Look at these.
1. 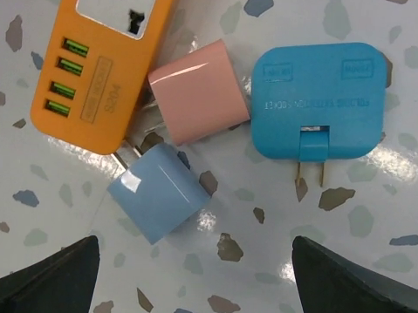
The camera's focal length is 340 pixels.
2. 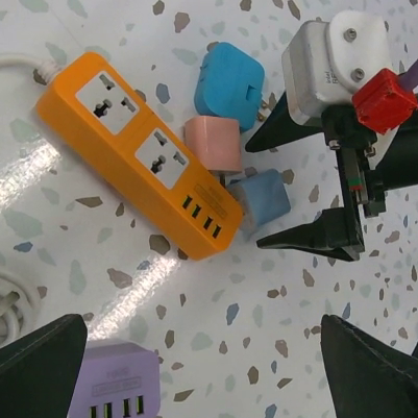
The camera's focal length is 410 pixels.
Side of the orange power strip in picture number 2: left.
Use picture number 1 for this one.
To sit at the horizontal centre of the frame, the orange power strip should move right.
